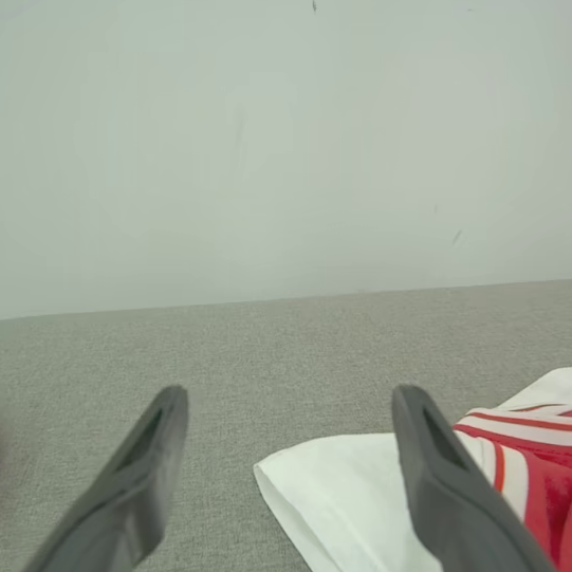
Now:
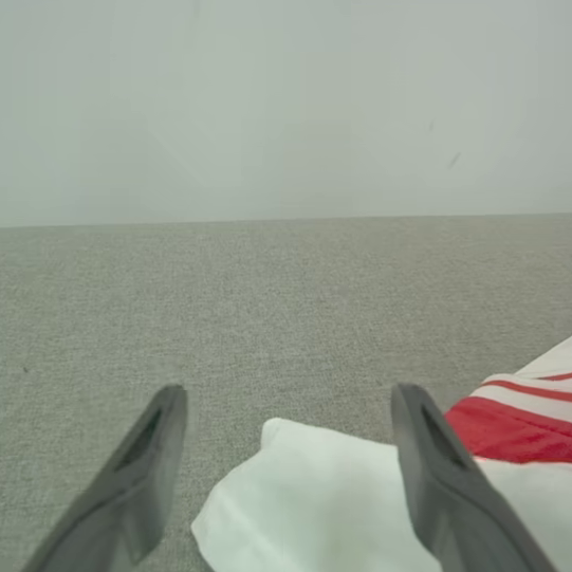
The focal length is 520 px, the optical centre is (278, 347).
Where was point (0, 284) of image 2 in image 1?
[108, 356]
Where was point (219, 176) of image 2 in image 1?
[259, 260]
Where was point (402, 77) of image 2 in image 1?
[408, 175]
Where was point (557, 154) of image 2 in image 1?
[548, 228]
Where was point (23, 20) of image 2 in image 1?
[107, 150]
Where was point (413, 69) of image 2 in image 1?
[417, 168]
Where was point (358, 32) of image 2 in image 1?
[370, 143]
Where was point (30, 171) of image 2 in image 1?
[106, 263]
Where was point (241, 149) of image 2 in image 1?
[277, 239]
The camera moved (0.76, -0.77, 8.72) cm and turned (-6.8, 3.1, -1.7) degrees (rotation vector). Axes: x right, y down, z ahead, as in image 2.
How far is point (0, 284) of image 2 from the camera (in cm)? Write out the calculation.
Match in image 1: (108, 356)
Lens distortion: small
With the camera's turn undone = (108, 356) rotated by (6.8, -3.1, 1.7) degrees = (76, 288)
Shift in x = 76 − 0 = 76 px
Pixels from centre = 76 − 278 = -202 px
Depth = (focal length × move right − pixels from centre × move ahead) ÷ shift = (520 × 0.76 − (-202) × 8.72) ÷ 76 = (395.2 − (-1761.44)) ÷ 76 = 2156.64 ÷ 76 = 28.4 cm
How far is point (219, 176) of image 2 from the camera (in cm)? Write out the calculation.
Match in image 1: (259, 260)
Lens distortion: small
With the camera's turn undone = (259, 260) rotated by (6.8, -3.1, 1.7) degrees = (233, 194)
Shift in y = 194 − 176 = 18 px
Pixels from centre = 194 − 347 = -153 px
Depth = (focal length × move down − pixels from centre × move ahead) ÷ shift = (520 × (-0.77) − (-153) × 8.72) ÷ 18 = (-400.4 − (-1334.16)) ÷ 18 = 933.76 ÷ 18 = 51.9 cm
